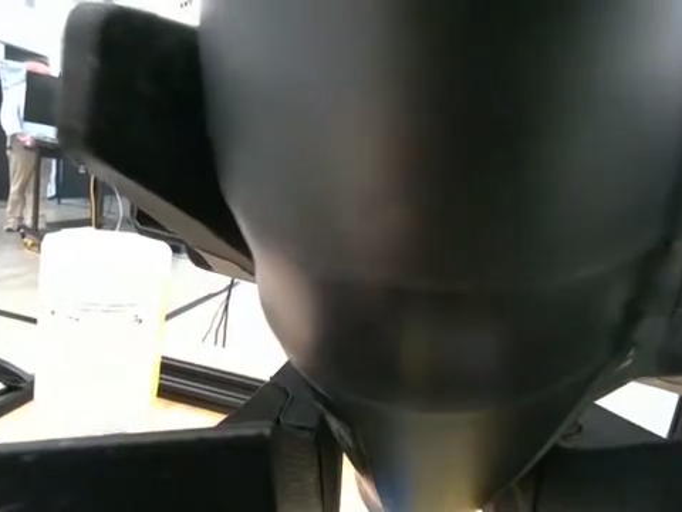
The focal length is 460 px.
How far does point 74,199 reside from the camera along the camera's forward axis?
15.042ft

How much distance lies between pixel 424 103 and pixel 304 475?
4.0cm

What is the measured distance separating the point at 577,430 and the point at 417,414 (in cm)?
2.2

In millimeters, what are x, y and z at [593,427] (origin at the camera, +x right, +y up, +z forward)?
(34, -23, 60)

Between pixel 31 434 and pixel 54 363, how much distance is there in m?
0.13

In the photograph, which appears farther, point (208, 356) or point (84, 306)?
point (208, 356)

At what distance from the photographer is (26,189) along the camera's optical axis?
4.29 metres

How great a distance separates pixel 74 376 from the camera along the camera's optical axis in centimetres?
39.5

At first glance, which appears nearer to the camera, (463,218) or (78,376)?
(463,218)

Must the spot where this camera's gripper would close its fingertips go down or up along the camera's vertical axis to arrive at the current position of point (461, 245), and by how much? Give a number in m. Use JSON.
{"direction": "up", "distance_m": 0.021}

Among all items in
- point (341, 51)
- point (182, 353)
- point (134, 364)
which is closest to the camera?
point (341, 51)

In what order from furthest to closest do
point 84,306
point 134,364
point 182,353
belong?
1. point 182,353
2. point 134,364
3. point 84,306

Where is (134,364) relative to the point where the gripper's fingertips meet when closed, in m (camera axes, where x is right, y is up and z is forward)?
(-0.199, -0.077, 0.307)

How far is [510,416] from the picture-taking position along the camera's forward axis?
61mm

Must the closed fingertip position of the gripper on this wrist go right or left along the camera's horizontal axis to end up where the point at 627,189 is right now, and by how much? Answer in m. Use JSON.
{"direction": "right", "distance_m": 0.018}

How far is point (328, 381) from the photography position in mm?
63

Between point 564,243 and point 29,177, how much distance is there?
5.14 meters

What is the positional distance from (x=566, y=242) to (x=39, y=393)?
18.84 inches

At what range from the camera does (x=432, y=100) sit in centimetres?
4.5

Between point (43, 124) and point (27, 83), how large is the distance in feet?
1.09

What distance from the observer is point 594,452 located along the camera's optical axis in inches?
1.97

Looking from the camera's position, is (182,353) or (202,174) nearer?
(202,174)

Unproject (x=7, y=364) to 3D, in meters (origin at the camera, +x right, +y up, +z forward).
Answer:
(-0.373, -0.122, 0.523)

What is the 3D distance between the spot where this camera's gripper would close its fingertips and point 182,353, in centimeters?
64.3

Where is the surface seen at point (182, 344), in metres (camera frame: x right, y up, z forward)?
(-0.246, -0.138, 0.723)

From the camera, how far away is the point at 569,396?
0.200 feet

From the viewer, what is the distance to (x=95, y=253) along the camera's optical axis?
38.7 cm
